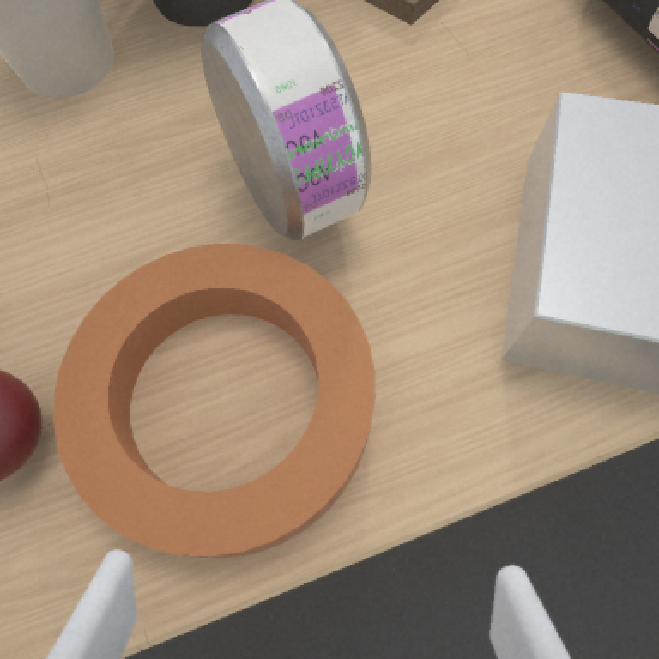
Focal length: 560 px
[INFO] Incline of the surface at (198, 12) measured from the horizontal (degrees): 78
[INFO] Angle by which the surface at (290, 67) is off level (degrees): 21
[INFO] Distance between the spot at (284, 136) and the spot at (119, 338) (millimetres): 95
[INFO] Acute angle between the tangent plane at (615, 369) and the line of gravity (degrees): 0
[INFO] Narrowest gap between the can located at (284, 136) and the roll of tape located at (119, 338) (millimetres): 8
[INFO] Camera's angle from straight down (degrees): 24
